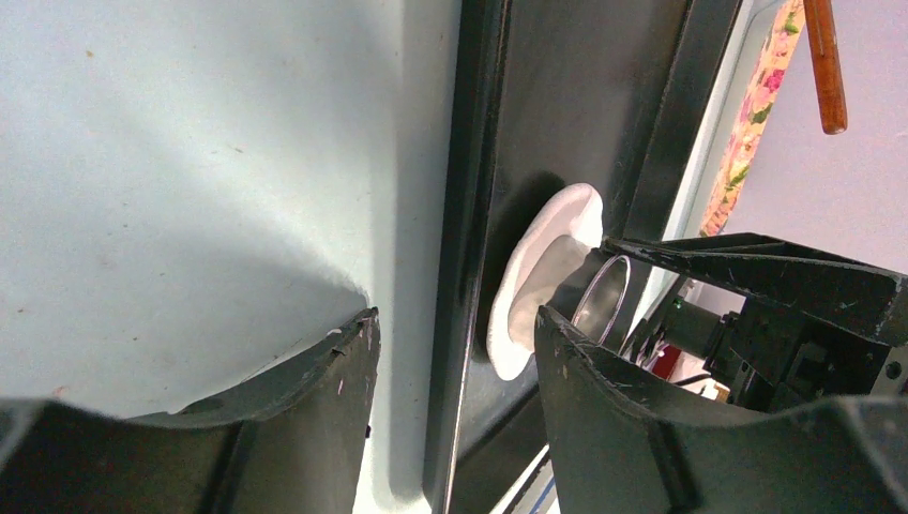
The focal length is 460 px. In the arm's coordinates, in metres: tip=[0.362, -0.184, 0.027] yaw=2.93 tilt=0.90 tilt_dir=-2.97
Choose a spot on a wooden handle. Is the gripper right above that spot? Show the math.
Wooden handle: pixel (818, 38)
Where the gripper would land: (407, 291)
Error right in the image ≈ 0.383 m
Error up in the image ≈ 0.049 m
Image right, in the arm's axes = (cos(yaw), sin(yaw)) = (cos(2.93), sin(2.93)) = (-0.978, 0.210)
Image up, in the arm's axes = (-sin(yaw), cos(yaw)) = (-0.210, -0.978)
Move = error right * image right + error up * image up = 0.383 * (-0.978, 0.210) + 0.049 * (-0.210, -0.978) = (-0.385, 0.033) m
Goal = tip + move = (0.362, -0.184) + (-0.385, 0.033) = (-0.023, -0.151) m
Length of the move = sqrt((-0.385)^2 + 0.033^2) = 0.386 m
Lined up (within 0.02 m)? 0.386 >= 0.02, so no
